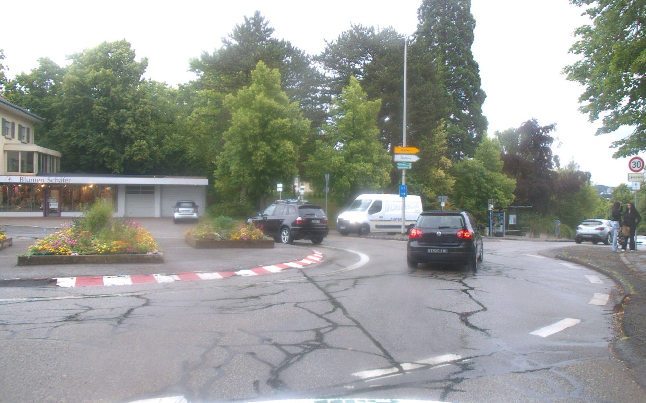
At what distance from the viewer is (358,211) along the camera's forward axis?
1218 inches

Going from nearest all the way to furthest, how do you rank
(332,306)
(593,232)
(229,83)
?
(332,306) < (593,232) < (229,83)

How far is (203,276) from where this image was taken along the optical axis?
11.5m

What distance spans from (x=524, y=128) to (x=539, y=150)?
301 centimetres

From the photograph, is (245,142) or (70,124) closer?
(245,142)

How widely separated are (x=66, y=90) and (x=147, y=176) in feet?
45.1

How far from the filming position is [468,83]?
58660mm

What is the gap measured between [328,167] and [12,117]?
99.4 ft

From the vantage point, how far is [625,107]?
13577 mm

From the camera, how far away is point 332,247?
20.6m

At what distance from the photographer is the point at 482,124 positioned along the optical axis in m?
59.7

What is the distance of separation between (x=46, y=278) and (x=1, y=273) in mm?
1176

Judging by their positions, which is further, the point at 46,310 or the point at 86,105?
the point at 86,105

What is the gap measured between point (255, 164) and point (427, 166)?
16.6 metres

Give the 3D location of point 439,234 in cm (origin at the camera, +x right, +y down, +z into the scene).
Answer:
(264, 83, 1292)

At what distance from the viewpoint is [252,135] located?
3585 cm

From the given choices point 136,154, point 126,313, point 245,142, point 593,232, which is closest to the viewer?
point 126,313

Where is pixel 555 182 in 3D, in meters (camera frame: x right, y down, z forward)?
(23.10, -1.50, 55.24)

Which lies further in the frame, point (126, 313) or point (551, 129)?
point (551, 129)

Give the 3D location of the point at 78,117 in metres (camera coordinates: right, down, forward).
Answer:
(-26.34, -8.19, 57.36)

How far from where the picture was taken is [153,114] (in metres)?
60.5

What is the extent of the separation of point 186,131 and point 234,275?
52.9 metres

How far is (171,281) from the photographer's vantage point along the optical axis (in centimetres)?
1090
